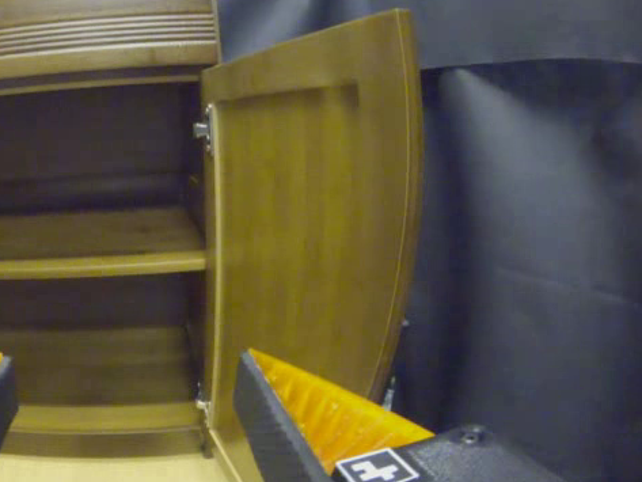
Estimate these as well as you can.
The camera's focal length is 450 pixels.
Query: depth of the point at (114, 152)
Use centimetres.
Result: 67.0 centimetres.
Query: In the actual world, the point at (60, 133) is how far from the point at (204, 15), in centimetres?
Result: 41.7 centimetres.
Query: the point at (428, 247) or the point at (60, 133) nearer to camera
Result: The point at (60, 133).
